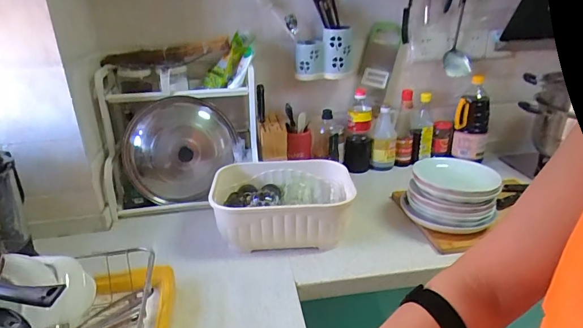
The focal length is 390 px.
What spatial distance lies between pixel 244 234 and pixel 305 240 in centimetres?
14.4

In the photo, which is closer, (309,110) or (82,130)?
(82,130)

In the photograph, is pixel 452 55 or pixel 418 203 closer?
pixel 418 203

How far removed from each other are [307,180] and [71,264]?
55.8cm

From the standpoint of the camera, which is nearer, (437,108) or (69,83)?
(69,83)

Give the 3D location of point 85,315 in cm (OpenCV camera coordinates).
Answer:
(-36.7, 26.9, 69.8)

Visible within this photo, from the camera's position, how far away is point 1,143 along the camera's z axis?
89.6 centimetres

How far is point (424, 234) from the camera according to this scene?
95.2 cm

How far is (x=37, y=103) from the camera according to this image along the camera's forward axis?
89.1 centimetres

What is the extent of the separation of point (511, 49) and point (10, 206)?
1.42 m

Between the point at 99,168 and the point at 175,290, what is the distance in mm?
430

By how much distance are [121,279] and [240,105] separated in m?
0.73

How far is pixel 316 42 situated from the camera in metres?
1.13

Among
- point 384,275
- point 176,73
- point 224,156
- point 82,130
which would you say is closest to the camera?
point 384,275

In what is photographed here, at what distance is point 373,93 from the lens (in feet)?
4.06

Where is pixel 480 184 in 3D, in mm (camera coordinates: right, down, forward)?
(514, 55, 1066)

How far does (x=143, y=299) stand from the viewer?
2.141 feet

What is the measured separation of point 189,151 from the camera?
41.31 inches

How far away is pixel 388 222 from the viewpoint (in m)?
1.01

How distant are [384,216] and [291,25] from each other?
608mm

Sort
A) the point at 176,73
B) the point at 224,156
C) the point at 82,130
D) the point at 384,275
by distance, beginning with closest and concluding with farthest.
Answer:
the point at 384,275 < the point at 82,130 < the point at 176,73 < the point at 224,156

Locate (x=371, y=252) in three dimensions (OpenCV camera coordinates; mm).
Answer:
(182, 202, 898)

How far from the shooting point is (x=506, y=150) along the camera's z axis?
4.609 feet
